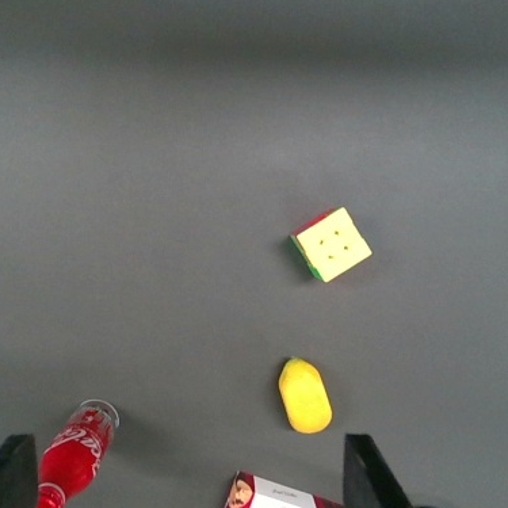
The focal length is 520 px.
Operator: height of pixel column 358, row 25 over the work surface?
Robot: Its height is 0 millimeters.
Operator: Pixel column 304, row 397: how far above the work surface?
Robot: It's 46 millimeters up.
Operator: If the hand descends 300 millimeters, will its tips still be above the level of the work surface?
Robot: Yes.
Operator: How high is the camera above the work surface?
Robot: It's 579 millimeters up.
